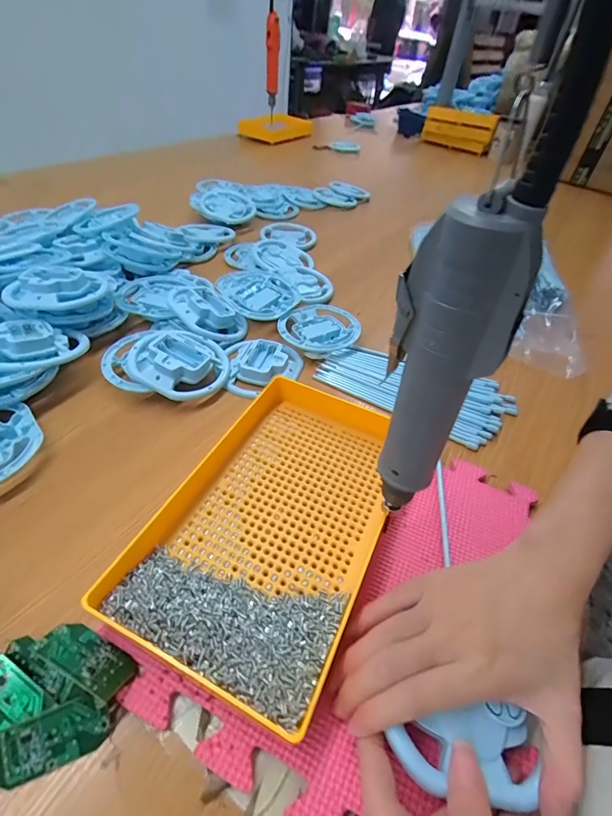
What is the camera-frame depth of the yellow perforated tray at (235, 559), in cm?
30.6
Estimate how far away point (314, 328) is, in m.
0.499
